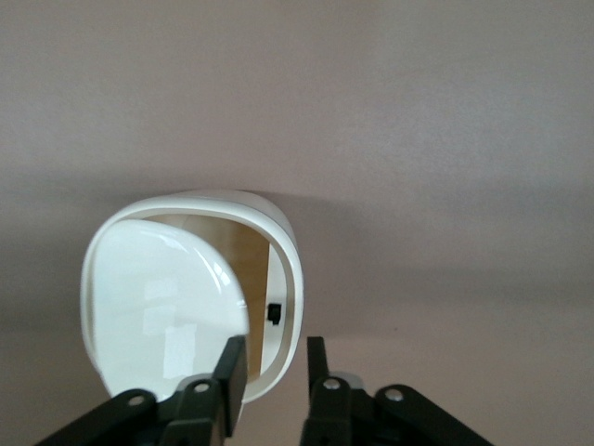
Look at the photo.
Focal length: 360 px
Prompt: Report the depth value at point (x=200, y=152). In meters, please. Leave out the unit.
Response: 0.330

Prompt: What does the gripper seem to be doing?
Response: It seems to be opening or closing the lid of a white container.

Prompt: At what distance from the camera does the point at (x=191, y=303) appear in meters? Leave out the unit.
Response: 0.209

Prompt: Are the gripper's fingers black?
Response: Yes, they're black.

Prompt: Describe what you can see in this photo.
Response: A white rounded container with a glossy white lid or panel sits partly open against a plain greyish-beige surface. A wooden-looking tan area and a small black part show inside the opening. Two black gripper fingers with metal screws reach in from the bottom edge.

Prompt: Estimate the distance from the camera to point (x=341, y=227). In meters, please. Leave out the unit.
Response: 0.343

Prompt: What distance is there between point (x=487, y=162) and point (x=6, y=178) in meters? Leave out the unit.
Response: 0.450

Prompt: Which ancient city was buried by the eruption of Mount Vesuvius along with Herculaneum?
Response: Pompeii

